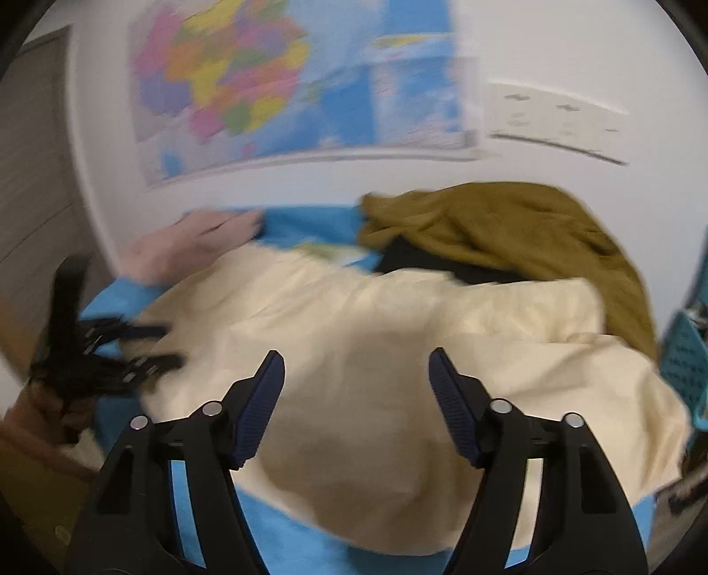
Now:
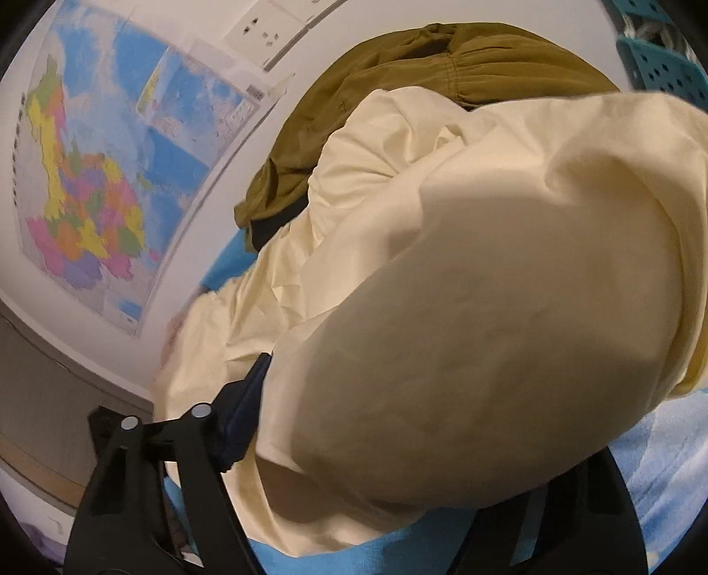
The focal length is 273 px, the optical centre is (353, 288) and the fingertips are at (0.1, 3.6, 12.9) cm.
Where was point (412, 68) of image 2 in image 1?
[588, 263]
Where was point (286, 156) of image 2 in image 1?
[468, 218]
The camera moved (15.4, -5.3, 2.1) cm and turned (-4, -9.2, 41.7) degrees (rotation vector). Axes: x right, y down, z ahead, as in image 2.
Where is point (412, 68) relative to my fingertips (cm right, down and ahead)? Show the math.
In image 1: (588, 263)
Lens distortion: too large to triangulate
Estimated depth: about 14.2 cm
Right of the camera: about 4.1 cm
Down from the camera: about -15.5 cm
From the fingertips = (right, down, depth) - fingertips = (4.1, -15.5, 14.2) - (0.1, 3.6, 12.9) = (4.0, -19.1, 1.3) cm
Between the fingers? no
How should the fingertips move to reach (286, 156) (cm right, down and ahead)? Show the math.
In image 1: (468, 218)
Lens distortion: too large to triangulate
Estimated depth: about 25.7 cm
Right of the camera: about -7.0 cm
Down from the camera: about -13.8 cm
From the fingertips = (right, down, depth) - fingertips = (-7.0, -13.8, 25.7) - (0.1, 3.6, 12.9) = (-7.1, -17.4, 12.8) cm
Between the fingers? no
